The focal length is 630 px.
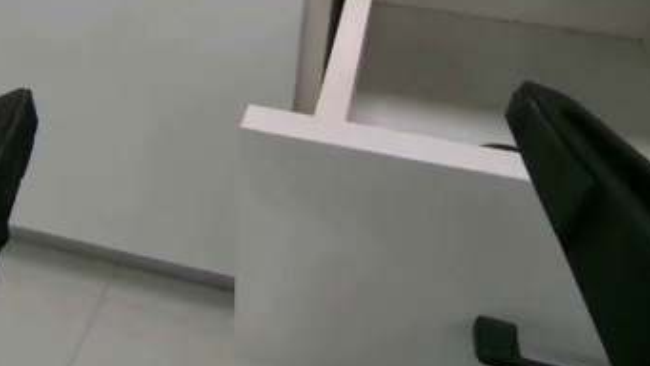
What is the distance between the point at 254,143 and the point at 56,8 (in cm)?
31.2

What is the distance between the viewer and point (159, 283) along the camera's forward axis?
753mm

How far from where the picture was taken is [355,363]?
41.0 cm

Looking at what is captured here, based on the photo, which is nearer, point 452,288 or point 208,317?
point 452,288

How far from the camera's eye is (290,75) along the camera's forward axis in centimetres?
50.8

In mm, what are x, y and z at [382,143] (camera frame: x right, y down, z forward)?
(24, -17, 280)

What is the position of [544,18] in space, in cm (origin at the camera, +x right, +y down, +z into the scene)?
(23.0, -17.6, 68.7)

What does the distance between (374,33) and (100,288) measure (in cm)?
44.6

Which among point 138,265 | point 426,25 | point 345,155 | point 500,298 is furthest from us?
point 138,265

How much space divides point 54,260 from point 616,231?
0.770m

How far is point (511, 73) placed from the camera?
2.058 ft

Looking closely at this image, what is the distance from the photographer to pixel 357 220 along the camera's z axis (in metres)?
0.312

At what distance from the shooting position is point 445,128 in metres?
0.564

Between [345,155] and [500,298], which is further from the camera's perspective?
[500,298]

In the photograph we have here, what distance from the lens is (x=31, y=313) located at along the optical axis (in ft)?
2.342

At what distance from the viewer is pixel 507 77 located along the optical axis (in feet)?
2.048

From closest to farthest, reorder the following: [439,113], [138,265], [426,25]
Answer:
[439,113]
[426,25]
[138,265]

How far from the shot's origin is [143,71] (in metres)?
0.523

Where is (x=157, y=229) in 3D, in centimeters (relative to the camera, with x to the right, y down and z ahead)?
(-18.4, 5.2, 66.0)

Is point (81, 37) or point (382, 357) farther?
point (81, 37)

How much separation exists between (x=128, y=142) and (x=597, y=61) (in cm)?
47.5

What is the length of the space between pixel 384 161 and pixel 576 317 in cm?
13.5

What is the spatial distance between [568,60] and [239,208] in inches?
18.18
